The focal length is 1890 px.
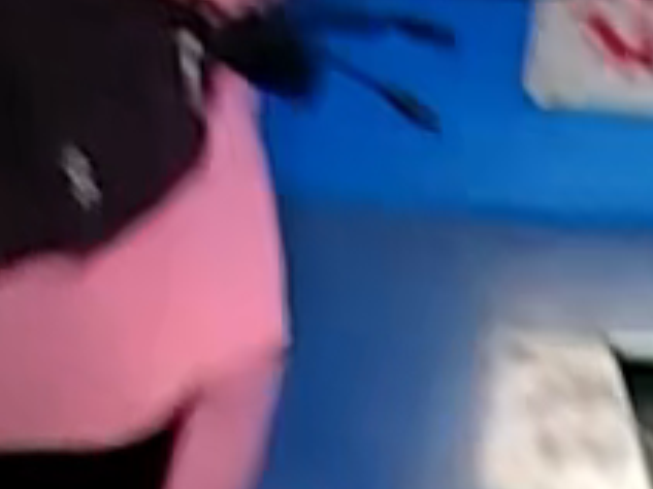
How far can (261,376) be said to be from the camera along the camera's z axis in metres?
1.043

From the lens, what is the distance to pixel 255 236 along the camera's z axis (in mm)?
986

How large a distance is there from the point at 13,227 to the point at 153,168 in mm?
67

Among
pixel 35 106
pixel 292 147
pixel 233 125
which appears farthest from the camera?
pixel 292 147

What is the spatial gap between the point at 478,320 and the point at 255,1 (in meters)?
0.462

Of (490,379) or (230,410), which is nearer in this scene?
(230,410)

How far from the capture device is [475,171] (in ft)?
4.202

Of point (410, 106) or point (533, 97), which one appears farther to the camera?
point (533, 97)

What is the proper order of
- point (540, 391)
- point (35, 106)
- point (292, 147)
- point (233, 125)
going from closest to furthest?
point (35, 106) → point (233, 125) → point (292, 147) → point (540, 391)

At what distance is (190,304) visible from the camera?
921mm

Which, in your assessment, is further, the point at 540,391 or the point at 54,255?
the point at 540,391

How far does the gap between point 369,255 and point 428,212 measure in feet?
0.171

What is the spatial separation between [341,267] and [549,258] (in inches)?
5.78

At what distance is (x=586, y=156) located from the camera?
131.9 centimetres

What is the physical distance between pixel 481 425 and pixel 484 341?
6.6 cm

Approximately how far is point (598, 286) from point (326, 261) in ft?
0.622

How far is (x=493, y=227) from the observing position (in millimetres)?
1291

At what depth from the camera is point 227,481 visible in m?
1.067

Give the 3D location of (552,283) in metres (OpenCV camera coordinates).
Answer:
(0.156, 0.027, 1.294)

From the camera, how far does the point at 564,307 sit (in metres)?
1.294

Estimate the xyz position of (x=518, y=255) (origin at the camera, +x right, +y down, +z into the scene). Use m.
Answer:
(0.132, 0.007, 1.290)

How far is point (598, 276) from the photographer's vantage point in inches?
50.43

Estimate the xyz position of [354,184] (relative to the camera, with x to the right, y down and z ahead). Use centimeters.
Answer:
(1.9, -4.1, 127.4)
